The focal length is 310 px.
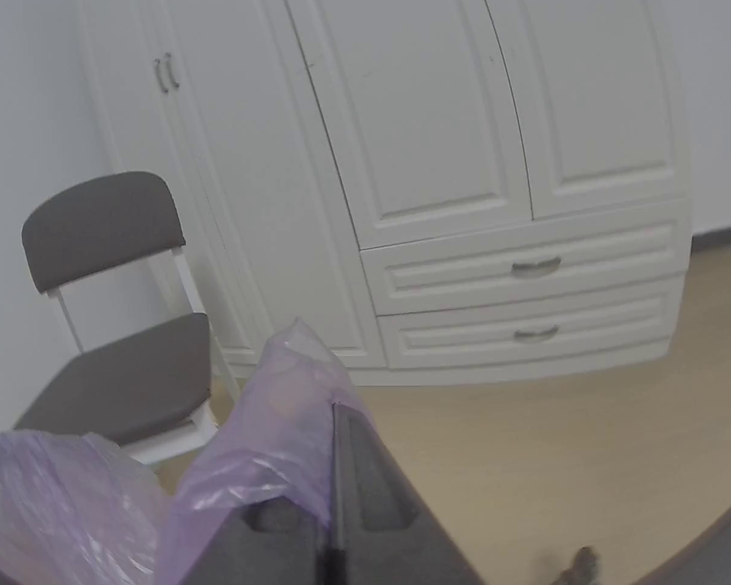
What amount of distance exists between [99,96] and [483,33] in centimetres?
116.9

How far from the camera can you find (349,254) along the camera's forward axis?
77.0 cm

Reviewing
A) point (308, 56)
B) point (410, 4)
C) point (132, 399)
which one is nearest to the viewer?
point (132, 399)

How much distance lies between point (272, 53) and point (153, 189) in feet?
1.359

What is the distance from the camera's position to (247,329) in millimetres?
988

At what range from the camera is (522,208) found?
24.62 inches

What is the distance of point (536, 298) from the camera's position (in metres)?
0.705

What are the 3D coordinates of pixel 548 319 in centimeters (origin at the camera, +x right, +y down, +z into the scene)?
(44.5, 7.4, 72.6)

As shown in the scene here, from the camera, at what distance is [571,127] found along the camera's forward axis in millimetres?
524

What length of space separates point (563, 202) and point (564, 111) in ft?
0.603

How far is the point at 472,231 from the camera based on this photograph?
0.670m

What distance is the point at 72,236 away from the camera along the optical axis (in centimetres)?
50.3

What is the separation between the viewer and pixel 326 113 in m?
0.616

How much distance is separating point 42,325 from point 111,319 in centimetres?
28.1

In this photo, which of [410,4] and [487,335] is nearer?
[410,4]

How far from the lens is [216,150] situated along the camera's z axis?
712 mm

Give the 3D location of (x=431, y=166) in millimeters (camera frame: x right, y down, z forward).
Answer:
(143, -260, 629)

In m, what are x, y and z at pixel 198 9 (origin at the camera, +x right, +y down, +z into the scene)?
(-0.408, -0.706, 0.527)

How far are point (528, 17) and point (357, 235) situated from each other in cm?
59.5

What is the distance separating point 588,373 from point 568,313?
0.225 meters

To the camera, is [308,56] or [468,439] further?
[468,439]

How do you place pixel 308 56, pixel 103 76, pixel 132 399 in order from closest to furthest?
pixel 132 399 < pixel 308 56 < pixel 103 76
